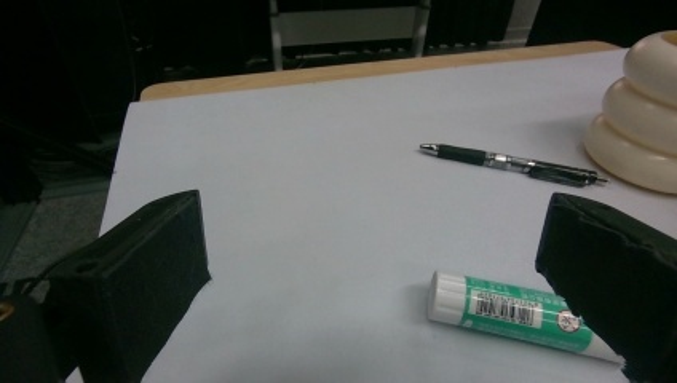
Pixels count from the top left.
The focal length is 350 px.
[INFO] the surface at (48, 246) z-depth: 100.3 centimeters.
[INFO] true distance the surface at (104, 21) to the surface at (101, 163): 47.1 centimeters.
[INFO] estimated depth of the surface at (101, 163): 120.1 centimeters.
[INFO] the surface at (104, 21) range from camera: 112.9 centimeters.
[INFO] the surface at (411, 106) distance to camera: 37.2 centimeters.
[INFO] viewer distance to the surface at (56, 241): 101.7 centimeters.
